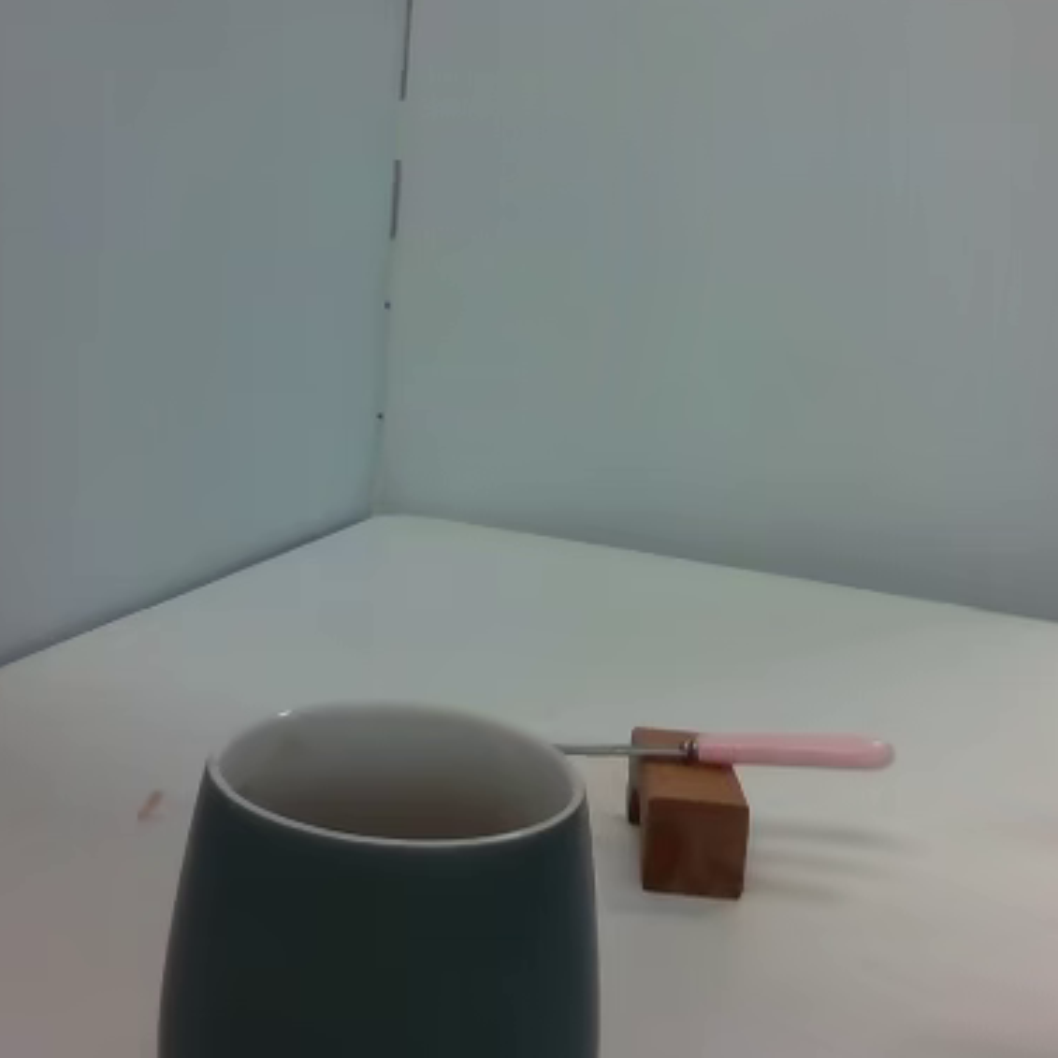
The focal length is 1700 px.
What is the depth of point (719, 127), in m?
0.921
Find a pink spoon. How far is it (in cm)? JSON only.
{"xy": [778, 750], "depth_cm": 52.4}
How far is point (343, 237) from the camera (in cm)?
93.1
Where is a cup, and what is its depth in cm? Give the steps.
Location: (385, 896)
Opposite edges: (181, 881), (590, 881)
Size in pixels = 590 - 181 = 409 px
Real size ≈ 7.9 cm
Depth = focal length · real size / size in pixels = 1700 · 7.9 / 409 = 32.8 cm
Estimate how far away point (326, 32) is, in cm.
88.4
